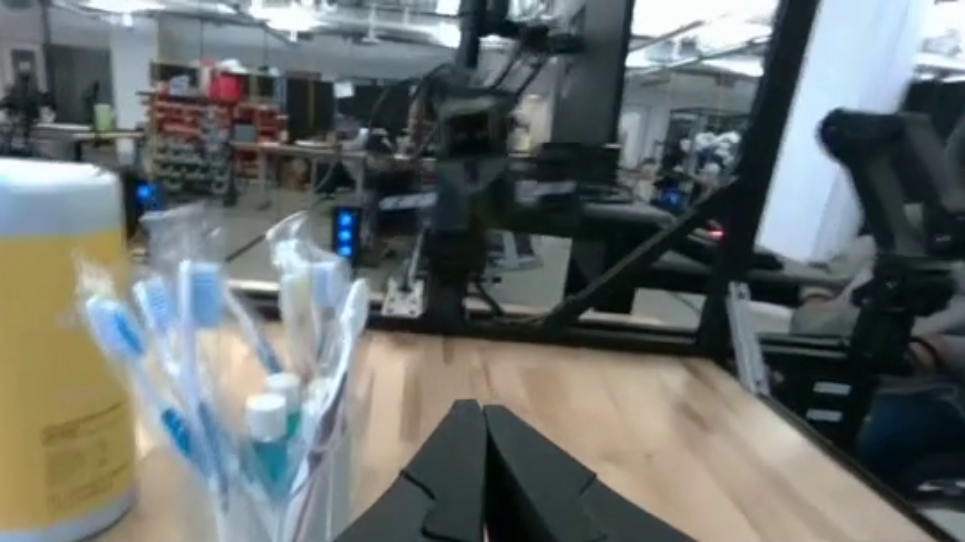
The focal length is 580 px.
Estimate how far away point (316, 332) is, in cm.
34.4
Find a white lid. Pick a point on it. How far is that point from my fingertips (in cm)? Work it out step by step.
Where the fingertips would meet: pixel (481, 427), depth ≈ 11.0 cm
White lid: pixel (266, 418), depth ≈ 34.6 cm
Forward = object depth - fingertip depth = 34.6 - 11.0 = 23.6 cm
Right of the fingertips ≈ -10.7 cm
Down from the fingertips ≈ 3.6 cm
Straight-line distance = sqrt(forward^2 + right^2 + down^2) = sqrt(23.6^2 + (-10.7)^2 + 3.6^2) = 26.2 cm
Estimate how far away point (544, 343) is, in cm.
81.6
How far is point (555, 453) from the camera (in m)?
0.08
